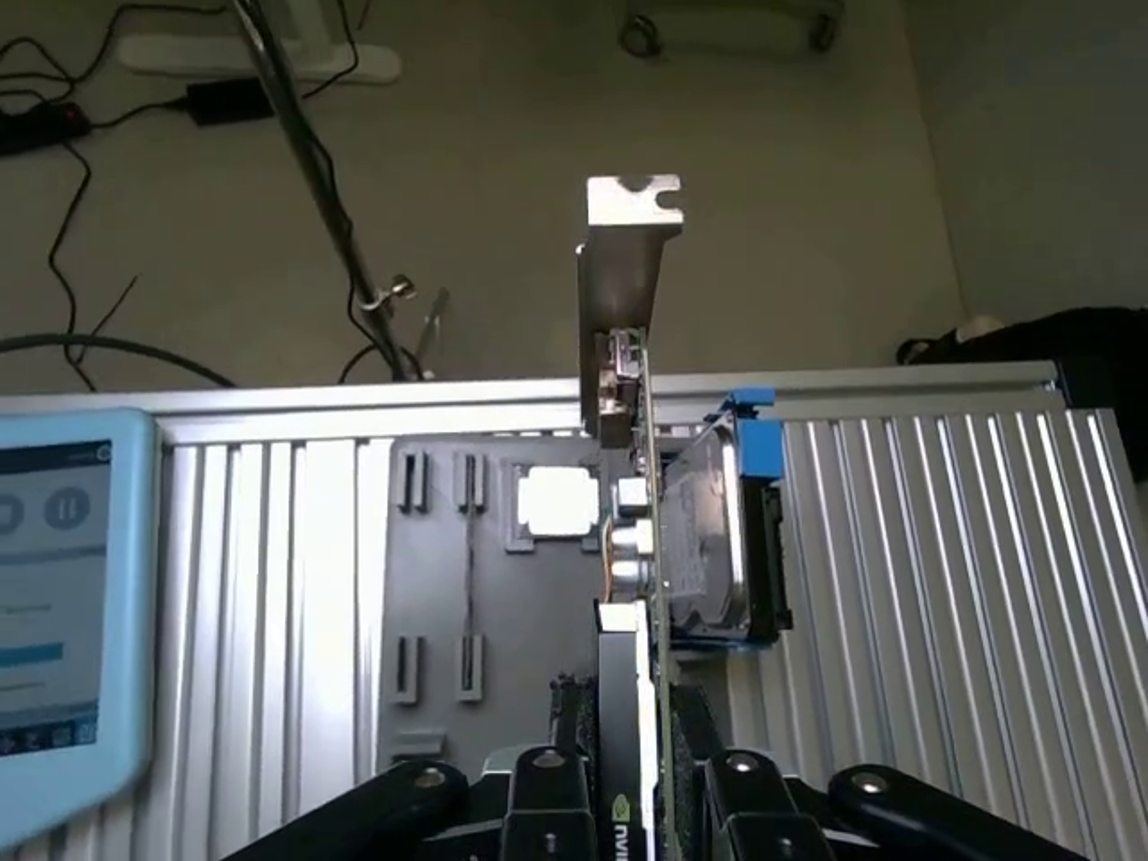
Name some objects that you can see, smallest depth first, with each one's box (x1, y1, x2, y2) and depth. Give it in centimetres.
1. metal pole: [231, 0, 407, 378]; 35.1 cm
2. light blue tablet: [0, 411, 158, 850]; 39.5 cm
3. gray plastic tray: [380, 436, 626, 778]; 43.2 cm
4. black power adapter: [183, 77, 273, 126]; 142.8 cm

